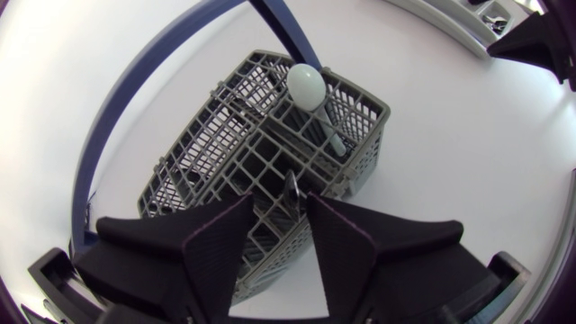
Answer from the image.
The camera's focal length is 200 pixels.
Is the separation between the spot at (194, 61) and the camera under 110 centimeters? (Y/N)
Y
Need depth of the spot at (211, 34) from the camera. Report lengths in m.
Approximately 0.495 meters.
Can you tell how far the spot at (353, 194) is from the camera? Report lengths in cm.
20.3 centimeters or so.
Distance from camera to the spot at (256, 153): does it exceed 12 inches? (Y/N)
N
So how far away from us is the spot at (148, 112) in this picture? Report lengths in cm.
Its depth is about 49.0 centimeters.
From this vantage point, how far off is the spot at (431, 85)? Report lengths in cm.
About 21.8 centimeters from the camera.
